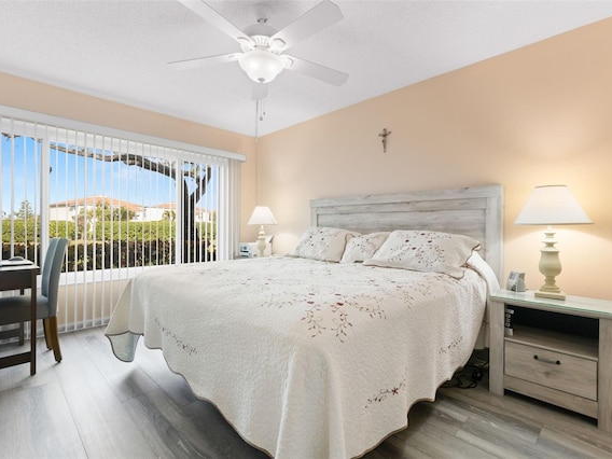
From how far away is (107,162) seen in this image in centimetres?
342

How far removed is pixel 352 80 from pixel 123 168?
263 centimetres

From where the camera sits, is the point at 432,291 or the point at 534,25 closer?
the point at 432,291

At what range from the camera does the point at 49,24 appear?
218 centimetres

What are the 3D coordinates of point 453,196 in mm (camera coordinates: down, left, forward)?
(-286, -1276, 2756)

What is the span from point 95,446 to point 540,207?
2782 mm

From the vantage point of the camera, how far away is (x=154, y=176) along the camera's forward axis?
12.4 feet

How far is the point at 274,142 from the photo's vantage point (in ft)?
15.0

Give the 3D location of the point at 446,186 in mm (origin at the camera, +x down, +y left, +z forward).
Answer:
(-385, -1269, 2867)

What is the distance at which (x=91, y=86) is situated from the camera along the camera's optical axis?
3123 mm

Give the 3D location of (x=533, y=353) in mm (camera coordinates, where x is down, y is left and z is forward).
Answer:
(752, -1378, 1921)

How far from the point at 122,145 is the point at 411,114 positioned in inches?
122

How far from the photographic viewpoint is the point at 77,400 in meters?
1.91

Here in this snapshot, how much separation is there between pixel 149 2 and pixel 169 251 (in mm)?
2646

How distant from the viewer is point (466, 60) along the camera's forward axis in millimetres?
2644

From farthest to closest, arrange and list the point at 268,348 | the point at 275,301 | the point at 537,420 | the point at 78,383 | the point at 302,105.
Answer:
the point at 302,105
the point at 78,383
the point at 537,420
the point at 275,301
the point at 268,348

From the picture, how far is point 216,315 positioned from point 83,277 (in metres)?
2.61

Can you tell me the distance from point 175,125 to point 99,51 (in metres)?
1.45

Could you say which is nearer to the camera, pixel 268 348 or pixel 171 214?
pixel 268 348

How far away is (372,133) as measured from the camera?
3412 millimetres

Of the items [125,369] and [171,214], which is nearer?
[125,369]

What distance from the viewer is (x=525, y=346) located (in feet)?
6.43

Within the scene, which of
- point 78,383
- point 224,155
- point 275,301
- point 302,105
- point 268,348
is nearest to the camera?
point 268,348
